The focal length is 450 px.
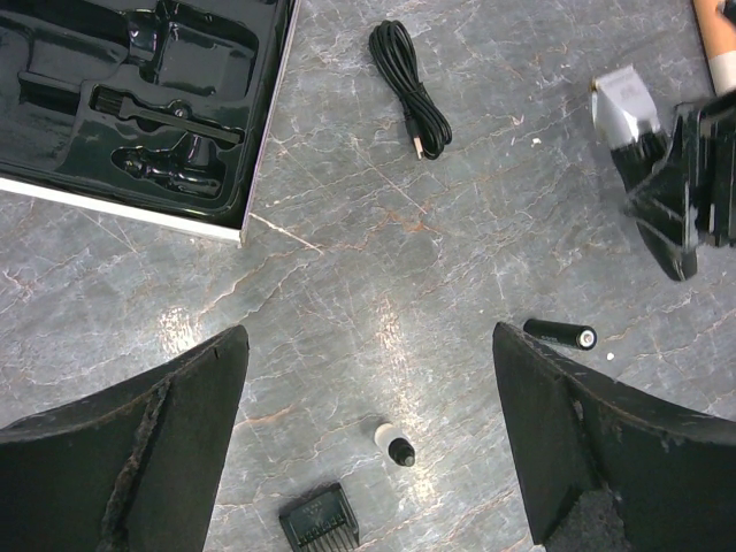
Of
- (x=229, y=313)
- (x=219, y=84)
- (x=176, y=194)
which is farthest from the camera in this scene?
(x=229, y=313)

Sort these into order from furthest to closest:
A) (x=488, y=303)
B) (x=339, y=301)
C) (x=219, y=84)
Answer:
1. (x=488, y=303)
2. (x=339, y=301)
3. (x=219, y=84)

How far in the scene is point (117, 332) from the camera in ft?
0.99

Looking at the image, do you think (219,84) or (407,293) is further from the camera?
(407,293)

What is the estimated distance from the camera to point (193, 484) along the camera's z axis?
0.10m

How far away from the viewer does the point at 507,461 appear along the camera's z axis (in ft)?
1.23

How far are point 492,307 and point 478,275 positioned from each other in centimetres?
3.0

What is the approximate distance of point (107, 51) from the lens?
0.935 feet

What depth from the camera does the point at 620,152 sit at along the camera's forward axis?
1.170ft

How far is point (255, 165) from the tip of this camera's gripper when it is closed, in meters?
0.17

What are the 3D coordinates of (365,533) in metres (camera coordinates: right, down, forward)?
(-0.007, 0.196, 0.343)

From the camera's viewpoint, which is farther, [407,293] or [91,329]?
[407,293]

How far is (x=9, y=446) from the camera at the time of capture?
5.2 cm

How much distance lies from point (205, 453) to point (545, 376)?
0.08 m

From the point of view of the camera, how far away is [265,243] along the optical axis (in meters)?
0.33

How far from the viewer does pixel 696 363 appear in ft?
1.41

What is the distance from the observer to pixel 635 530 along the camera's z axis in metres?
0.07

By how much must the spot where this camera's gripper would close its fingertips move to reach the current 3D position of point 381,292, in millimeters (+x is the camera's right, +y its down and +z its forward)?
(7, -7, 201)

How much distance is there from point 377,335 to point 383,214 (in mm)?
94

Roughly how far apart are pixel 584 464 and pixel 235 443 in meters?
0.29

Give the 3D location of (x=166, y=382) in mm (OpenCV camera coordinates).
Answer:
(-44, 22, 94)

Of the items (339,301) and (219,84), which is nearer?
(219,84)

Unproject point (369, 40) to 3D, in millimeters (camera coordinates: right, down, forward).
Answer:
(-4, -181, 342)

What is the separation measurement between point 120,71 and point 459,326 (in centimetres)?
28.9

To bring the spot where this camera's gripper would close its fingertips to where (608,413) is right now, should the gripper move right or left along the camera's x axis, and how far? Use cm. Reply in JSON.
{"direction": "right", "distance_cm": 4.2}

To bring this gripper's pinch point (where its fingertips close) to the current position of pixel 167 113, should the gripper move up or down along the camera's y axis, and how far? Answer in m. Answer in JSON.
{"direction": "up", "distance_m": 0.115}
